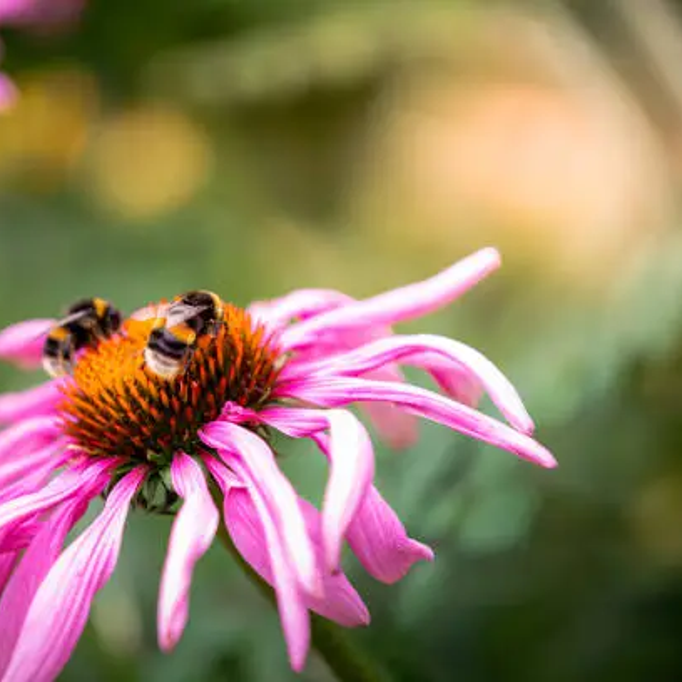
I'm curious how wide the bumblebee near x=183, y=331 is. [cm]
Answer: 0.7cm
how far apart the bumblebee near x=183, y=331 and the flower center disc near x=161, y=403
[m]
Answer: 0.011m
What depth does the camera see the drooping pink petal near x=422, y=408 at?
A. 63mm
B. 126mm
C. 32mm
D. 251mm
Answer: D. 251mm
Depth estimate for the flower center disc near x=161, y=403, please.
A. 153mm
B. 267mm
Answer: B. 267mm
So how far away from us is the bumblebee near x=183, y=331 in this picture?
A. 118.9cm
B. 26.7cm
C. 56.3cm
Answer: B. 26.7cm
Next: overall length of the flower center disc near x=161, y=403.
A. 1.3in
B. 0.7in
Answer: A. 1.3in
